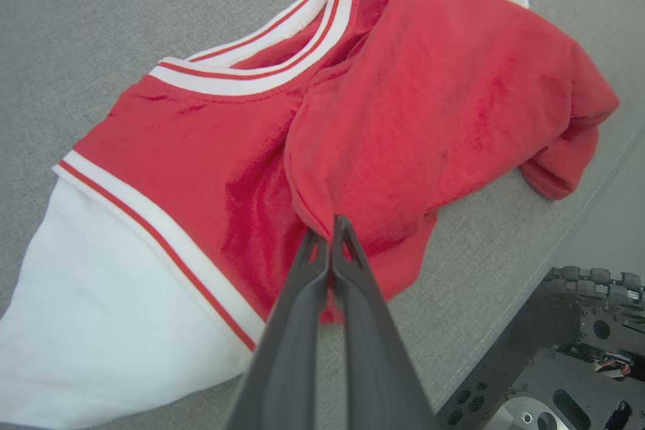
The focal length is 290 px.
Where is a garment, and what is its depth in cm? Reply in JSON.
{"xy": [358, 114], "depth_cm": 13.7}
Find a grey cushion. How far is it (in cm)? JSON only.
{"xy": [40, 58], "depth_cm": 19.7}
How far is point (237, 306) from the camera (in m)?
0.15
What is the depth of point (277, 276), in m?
0.16
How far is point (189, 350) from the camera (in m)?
0.15
